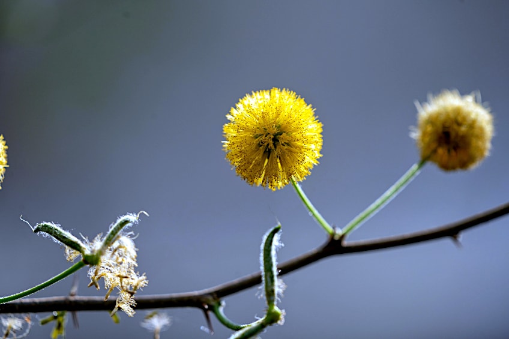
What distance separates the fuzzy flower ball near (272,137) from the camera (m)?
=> about 0.082 metres
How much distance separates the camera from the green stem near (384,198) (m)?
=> about 0.084 metres
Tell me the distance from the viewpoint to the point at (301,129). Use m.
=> about 0.082 metres
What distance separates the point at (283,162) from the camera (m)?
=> about 0.082 metres
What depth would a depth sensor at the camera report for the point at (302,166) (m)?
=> about 0.082 metres
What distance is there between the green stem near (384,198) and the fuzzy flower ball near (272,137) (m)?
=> about 0.015 metres
